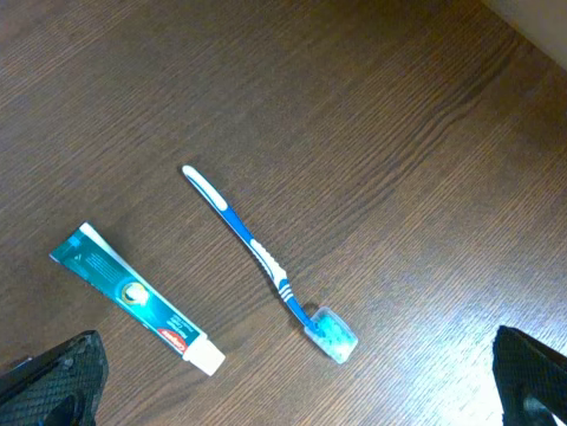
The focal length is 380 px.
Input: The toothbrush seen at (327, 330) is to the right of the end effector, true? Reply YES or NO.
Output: YES
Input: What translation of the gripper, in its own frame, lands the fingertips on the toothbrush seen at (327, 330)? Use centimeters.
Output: It's 2.7 cm right, 11.8 cm down and 14.0 cm forward in the gripper's frame.
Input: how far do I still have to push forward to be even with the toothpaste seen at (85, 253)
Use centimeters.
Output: Approx. 16.6 cm.
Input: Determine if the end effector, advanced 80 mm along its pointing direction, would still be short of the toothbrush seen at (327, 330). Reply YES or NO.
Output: YES
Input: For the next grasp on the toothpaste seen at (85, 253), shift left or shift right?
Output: Left for the toothpaste seen at (85, 253).
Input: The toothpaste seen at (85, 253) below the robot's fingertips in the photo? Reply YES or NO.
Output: NO.
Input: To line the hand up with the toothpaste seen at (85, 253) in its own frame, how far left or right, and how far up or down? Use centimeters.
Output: You'd move 14.8 cm left and 7.1 cm down.
